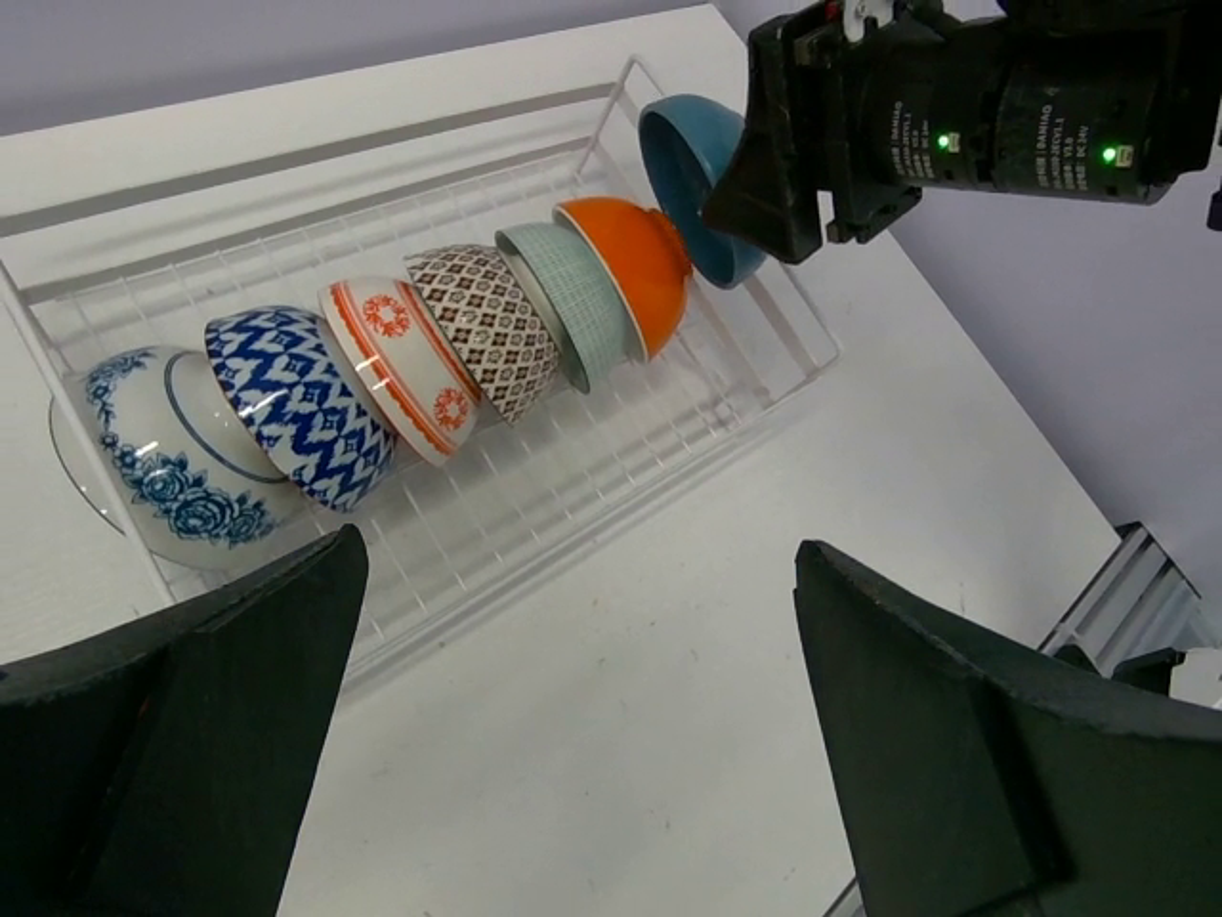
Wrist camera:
### Would nudging the camera leftward bring the red-patterned bowl near 398,365 closer to the middle of the view?
(A) yes
(B) no
(A)

### Would pulling the zigzag bowl near 287,392 to the left bring it closer to the centre of the photo?
(A) no
(B) yes
(A)

### If the image were rotated by two quarter turns, would the red-patterned bowl near 398,365 sit on the right or left?
(A) right
(B) left
(A)

